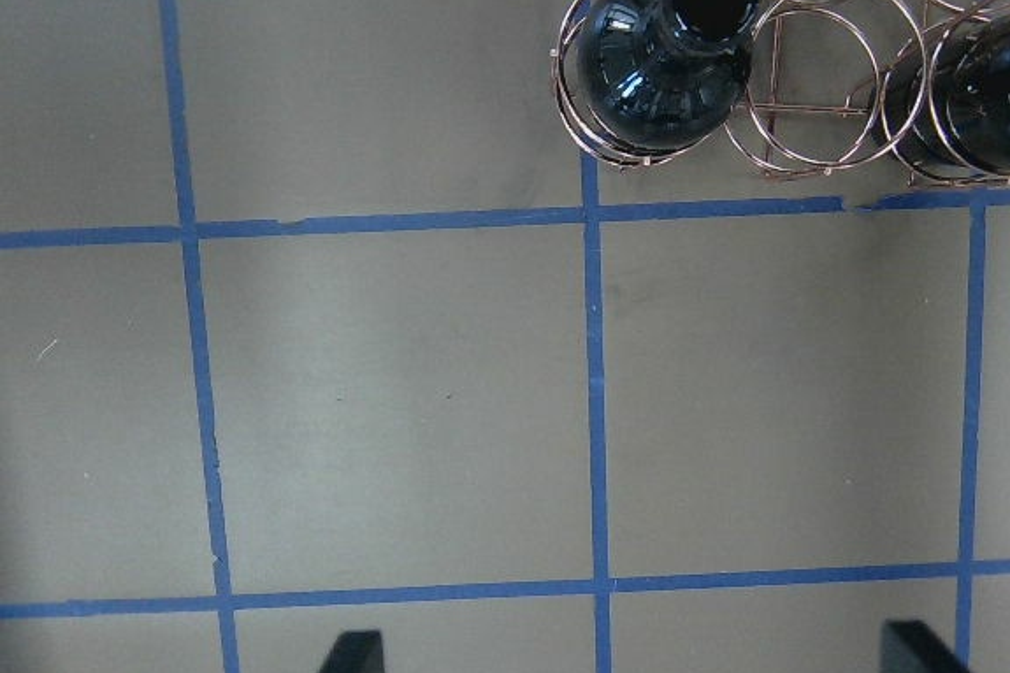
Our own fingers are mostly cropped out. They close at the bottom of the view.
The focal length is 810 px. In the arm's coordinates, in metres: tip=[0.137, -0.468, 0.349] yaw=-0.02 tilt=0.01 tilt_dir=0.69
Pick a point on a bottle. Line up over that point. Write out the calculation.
Bottle: at (664, 36)
Spot straight below the gripper: (584, 388)
Error right in the picture ≈ 0.023 m
Error up in the picture ≈ 0.147 m
Picture right, in the arm's axes = (cos(yaw), sin(yaw)) = (cos(-0.02), sin(-0.02)) = (1.000, -0.020)
Picture up, in the arm's axes = (-sin(yaw), cos(yaw)) = (0.020, 1.000)
Move = error right × picture right + error up × picture up = 0.023 × (1.000, -0.020) + 0.147 × (0.020, 1.000) = (0.026, 0.147) m
Goal = tip + move = (0.137, -0.468) + (0.026, 0.147) = (0.163, -0.321) m
Distance to move = √(0.026² + 0.147²) = 0.149 m
Lined up to begin with (within 0.02 m)? 0.149 ≥ 0.02, so no
